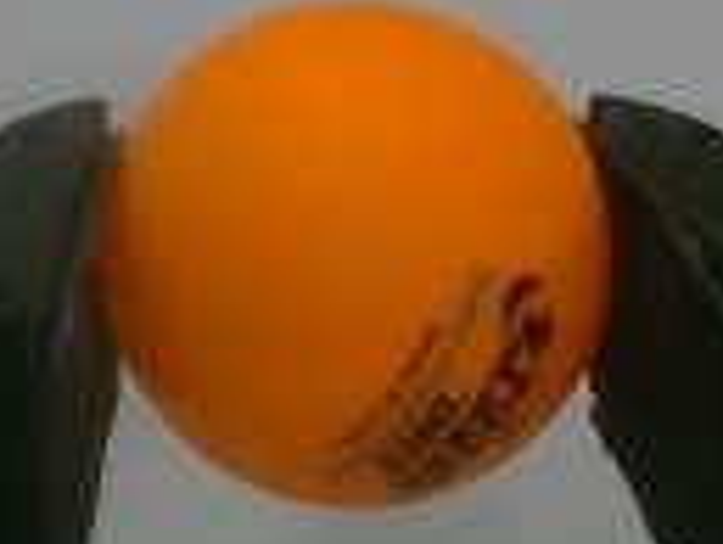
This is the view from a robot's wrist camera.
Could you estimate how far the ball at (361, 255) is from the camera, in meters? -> Approx. 0.070 metres
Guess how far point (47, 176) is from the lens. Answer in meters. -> Approx. 0.085 metres
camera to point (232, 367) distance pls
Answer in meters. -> Approx. 0.074 metres
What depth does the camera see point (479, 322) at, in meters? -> Approx. 0.071 metres
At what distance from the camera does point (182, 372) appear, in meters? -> Approx. 0.077 metres
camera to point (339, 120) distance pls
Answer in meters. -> Approx. 0.072 metres
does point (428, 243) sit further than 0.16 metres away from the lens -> Nope
